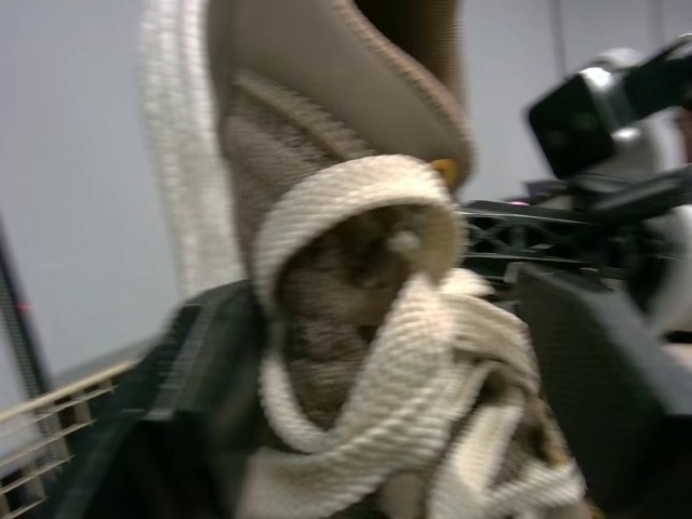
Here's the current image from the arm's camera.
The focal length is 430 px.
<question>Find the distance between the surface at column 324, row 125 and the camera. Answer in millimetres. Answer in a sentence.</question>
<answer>The depth of the surface at column 324, row 125 is 87 mm.</answer>
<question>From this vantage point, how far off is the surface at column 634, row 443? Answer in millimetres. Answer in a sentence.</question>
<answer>The image puts the surface at column 634, row 443 at a depth of 61 mm.</answer>
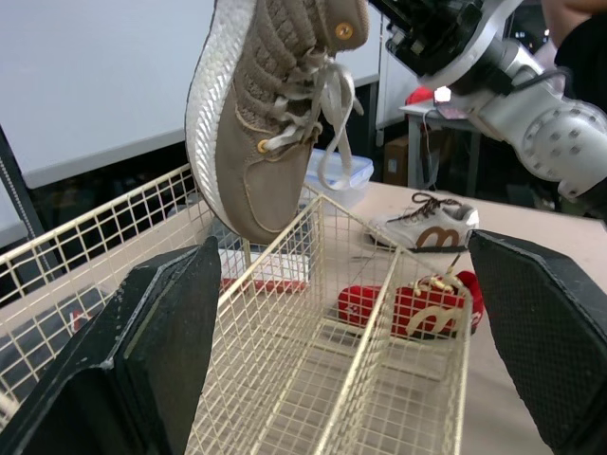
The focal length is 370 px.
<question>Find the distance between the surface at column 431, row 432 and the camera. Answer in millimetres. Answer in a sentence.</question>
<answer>The depth of the surface at column 431, row 432 is 307 mm.</answer>
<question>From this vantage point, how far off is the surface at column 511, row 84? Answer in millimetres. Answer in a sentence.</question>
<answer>The image puts the surface at column 511, row 84 at a depth of 257 mm.</answer>
